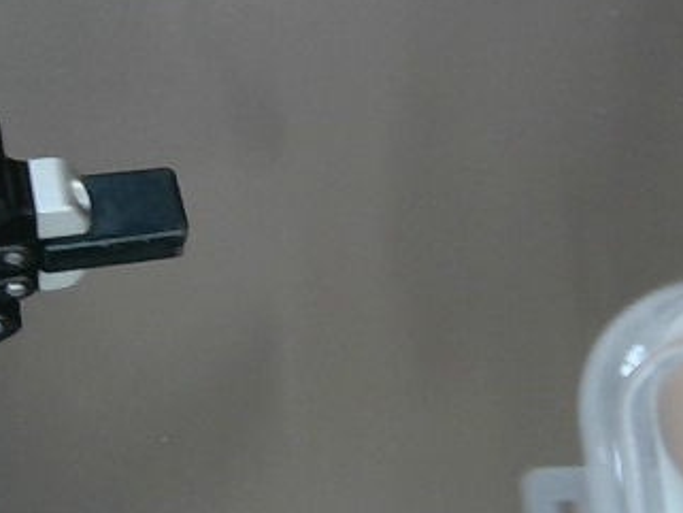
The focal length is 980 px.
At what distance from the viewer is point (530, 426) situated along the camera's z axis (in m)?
0.27

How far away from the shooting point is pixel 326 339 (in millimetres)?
312

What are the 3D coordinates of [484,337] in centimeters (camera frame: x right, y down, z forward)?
(3.9, 2.3, 27.6)

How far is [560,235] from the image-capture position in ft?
0.85

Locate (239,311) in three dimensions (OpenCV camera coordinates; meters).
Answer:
(-0.035, 0.019, 0.338)

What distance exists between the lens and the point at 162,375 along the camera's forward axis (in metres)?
0.36

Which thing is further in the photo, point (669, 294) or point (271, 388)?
point (271, 388)

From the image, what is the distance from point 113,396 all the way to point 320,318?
0.11m

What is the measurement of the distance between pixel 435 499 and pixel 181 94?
0.17m

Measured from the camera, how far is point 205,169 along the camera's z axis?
34.8 centimetres

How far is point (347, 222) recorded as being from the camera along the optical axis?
1.004ft

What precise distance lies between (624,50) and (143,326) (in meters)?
0.20

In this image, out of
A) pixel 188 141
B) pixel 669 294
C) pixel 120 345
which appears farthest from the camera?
pixel 120 345

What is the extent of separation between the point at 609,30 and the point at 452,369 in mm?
100

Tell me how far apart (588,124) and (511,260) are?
0.04m

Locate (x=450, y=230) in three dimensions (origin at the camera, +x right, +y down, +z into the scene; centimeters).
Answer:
(3.1, -0.7, 28.2)

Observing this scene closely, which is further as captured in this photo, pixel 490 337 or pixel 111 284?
pixel 111 284

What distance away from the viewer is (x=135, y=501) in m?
0.38

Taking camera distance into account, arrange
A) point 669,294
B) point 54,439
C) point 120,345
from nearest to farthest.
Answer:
point 669,294 < point 120,345 < point 54,439

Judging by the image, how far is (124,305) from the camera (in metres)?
0.38

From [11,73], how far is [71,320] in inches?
4.53

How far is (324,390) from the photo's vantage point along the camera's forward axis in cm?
31.3

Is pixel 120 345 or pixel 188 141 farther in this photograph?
pixel 120 345
